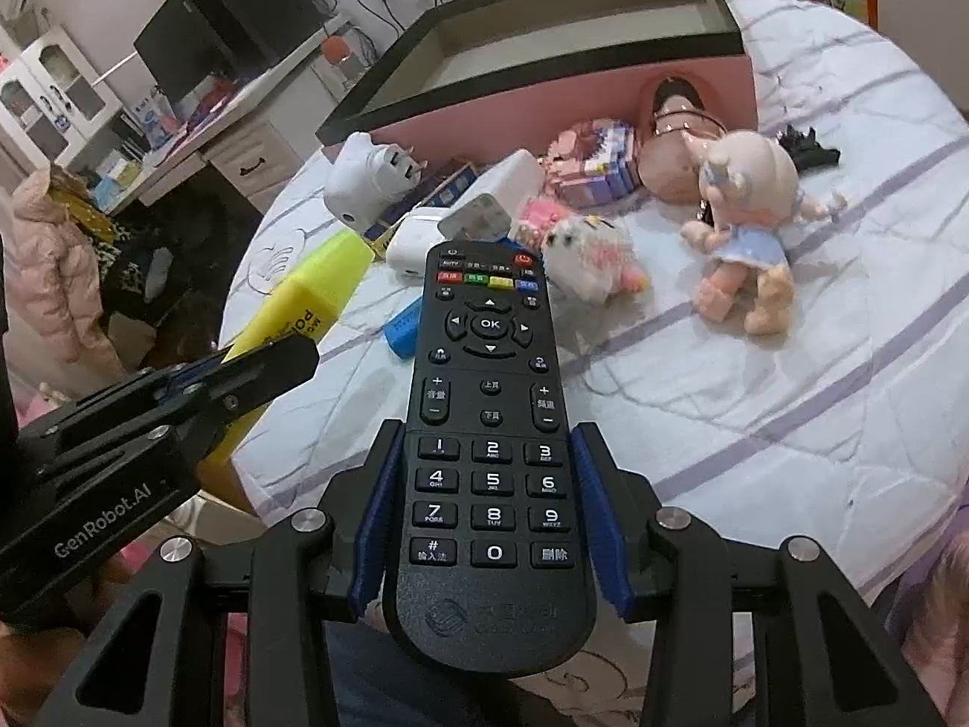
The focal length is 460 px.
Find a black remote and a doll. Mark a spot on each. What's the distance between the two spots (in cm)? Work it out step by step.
Black remote: pixel (488, 585), depth ≈ 8.2 cm
Doll: pixel (749, 176), depth ≈ 13.4 cm
Offset in the image plane ≈ 13.6 cm
Depth offset = 13.4 - 8.2 = 5.2 cm
Total distance = sqrt(offset in the image plane^2 + depth offset^2) = sqrt(13.6^2 + 5.2^2) = 14.6 cm
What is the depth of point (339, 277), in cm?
16.4
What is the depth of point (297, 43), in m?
1.058
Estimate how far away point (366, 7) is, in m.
1.122
